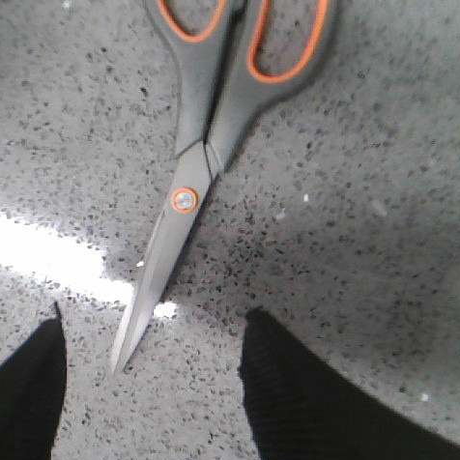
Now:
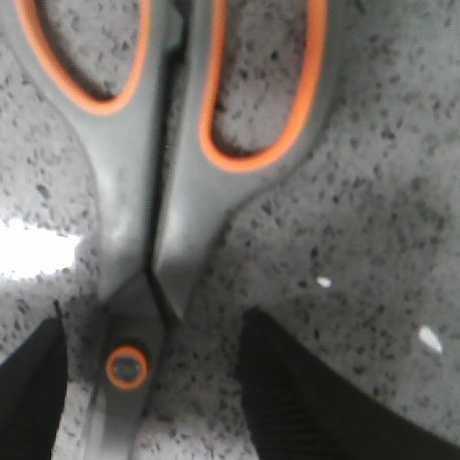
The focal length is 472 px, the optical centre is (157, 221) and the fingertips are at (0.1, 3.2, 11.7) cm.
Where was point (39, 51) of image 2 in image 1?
[160, 4]
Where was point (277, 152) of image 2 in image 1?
[292, 73]
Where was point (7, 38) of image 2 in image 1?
out of view
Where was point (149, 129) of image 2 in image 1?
[216, 55]
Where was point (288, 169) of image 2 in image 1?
[298, 84]
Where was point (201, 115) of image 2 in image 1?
[249, 47]
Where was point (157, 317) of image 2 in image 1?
[206, 171]
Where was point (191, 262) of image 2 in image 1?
[233, 136]
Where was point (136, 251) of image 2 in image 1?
[199, 126]
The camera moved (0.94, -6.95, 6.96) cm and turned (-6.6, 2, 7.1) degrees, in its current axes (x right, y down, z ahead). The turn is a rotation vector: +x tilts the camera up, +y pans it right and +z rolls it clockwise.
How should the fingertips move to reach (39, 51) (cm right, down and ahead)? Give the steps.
Same point in image 1: (160, 4)
Lens distortion: small
With the camera's turn undone = (160, 4) rotated by (6.6, -2, -7.1) degrees = (111, -64)
Parallax in y = -64 - 51 = -115 px
Pixels from centre = -64 - 221 = -285 px
Depth = (focal length · move down - pixels from centre · move ahead) / parallax = (472 · (-6.95) - (-285) · 6.96) / (-115) = (-3280.4 - (-1983.6)) / (-115) = -1296.8 / (-115) = 11.3 cm
Right of the camera = (x - centre x) · depth / focal length = (39 - 157) · 11.3 / 472 = -2.8 cm
Down from the camera = (y - centre y) · depth / focal length = (51 - 221) · 11.3 / 472 = -4.1 cm
Offset = (right, down, depth) - fingertips = (-2.8, -4.1, 11.3) - (0.1, 3.2, 11.7) = (-2.9, -7.3, -0.4) cm
Between the fingers? no
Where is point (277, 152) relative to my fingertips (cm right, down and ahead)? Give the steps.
Same point in image 1: (292, 73)
Lens distortion: small
With the camera's turn undone = (292, 73) rotated by (6.6, -2, -7.1) degrees = (257, -3)
Parallax in y = -3 - 152 = -155 px
Pixels from centre = -3 - 221 = -224 px
Depth = (focal length · move down - pixels from centre · move ahead) / parallax = (472 · (-6.95) - (-224) · 6.96) / (-155) = (-3280.4 - (-1559.04)) / (-155) = -1721.36 / (-155) = 11.1 cm
Right of the camera = (x - centre x) · depth / focal length = (277 - 157) · 11.1 / 472 = 2.8 cm
Down from the camera = (y - centre y) · depth / focal length = (152 - 221) · 11.1 / 472 = -1.6 cm
Offset = (right, down, depth) - fingertips = (2.8, -1.6, 11.1) - (0.1, 3.2, 11.7) = (2.7, -4.8, -0.6) cm
Between the fingers? no
